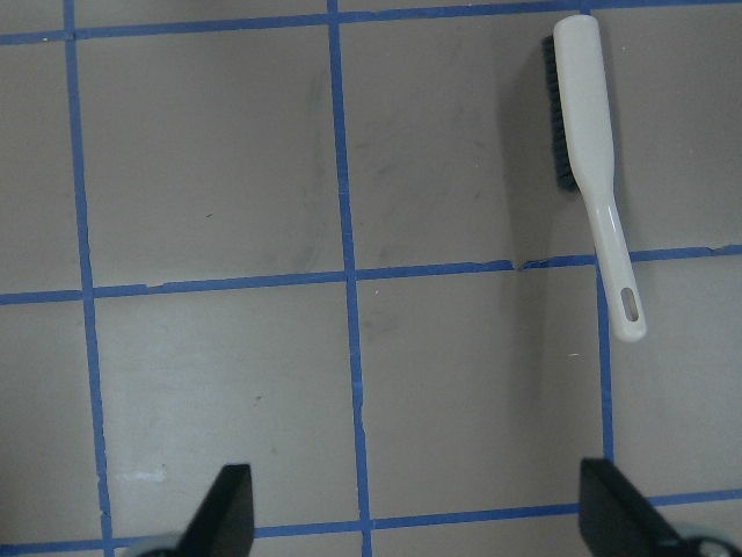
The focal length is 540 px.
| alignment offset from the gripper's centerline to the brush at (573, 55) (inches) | 6.1 right, 8.6 up |
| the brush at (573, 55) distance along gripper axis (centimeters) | 31.2 |
